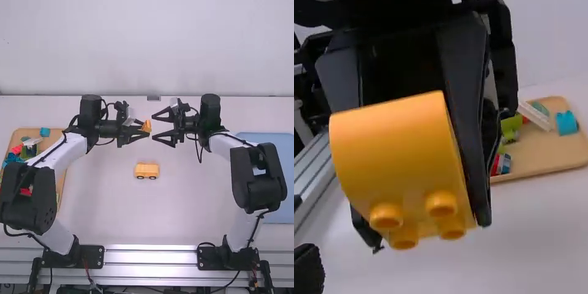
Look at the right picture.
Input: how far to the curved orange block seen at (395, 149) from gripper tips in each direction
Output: Left by 22 mm / up by 32 mm / forward by 8 mm.
